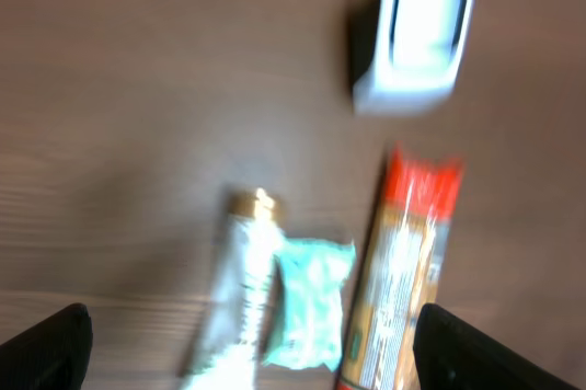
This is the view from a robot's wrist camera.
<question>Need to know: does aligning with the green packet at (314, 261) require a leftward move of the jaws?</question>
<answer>no</answer>
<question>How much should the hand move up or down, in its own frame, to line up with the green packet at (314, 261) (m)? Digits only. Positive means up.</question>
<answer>-0.137</answer>
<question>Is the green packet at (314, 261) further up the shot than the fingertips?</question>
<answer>yes</answer>
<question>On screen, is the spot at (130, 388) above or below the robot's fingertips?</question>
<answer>below</answer>
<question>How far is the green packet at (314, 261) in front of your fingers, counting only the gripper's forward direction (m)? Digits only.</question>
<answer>0.216</answer>
